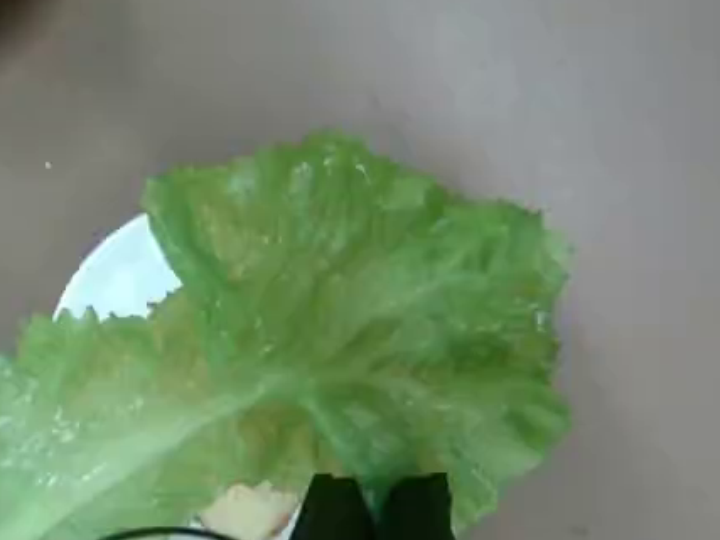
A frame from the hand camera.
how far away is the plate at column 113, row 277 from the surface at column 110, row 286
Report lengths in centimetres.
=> 0.4 centimetres
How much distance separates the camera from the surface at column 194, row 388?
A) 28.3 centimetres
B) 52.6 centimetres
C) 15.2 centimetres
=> C)
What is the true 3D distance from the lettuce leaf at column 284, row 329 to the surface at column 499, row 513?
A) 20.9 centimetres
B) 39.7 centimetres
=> A)
